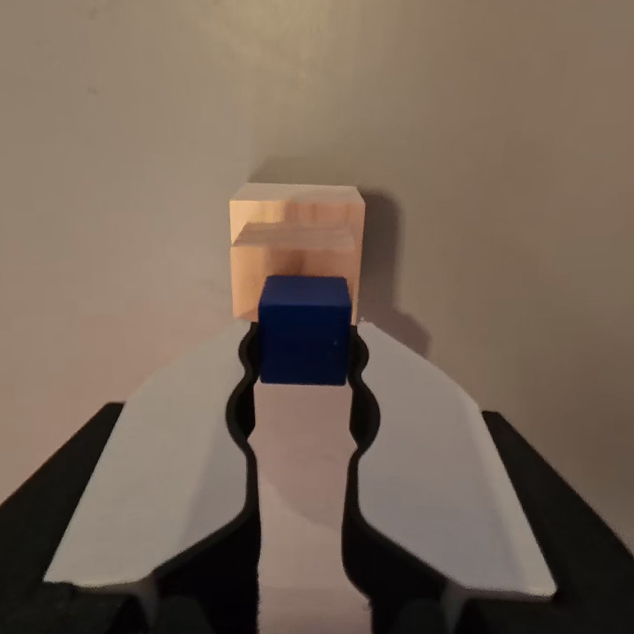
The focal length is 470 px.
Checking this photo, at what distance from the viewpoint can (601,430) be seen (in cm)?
27.6

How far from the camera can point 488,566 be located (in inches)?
2.47

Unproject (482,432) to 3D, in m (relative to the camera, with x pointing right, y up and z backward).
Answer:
(0.031, -0.022, -0.088)

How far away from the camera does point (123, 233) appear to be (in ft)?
0.759

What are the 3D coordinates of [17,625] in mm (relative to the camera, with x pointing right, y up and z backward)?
(-37, -38, -53)

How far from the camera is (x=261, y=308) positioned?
0.125 meters

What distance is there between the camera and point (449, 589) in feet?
0.197

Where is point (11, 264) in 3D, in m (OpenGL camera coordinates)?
(-0.155, 0.025, -0.236)

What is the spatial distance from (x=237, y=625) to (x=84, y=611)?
0.344 metres

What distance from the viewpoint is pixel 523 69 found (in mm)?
207

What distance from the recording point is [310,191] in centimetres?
20.1

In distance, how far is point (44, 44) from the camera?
0.203 m

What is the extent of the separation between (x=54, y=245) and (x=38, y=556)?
0.677 ft

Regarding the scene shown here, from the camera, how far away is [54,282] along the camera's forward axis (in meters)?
0.240
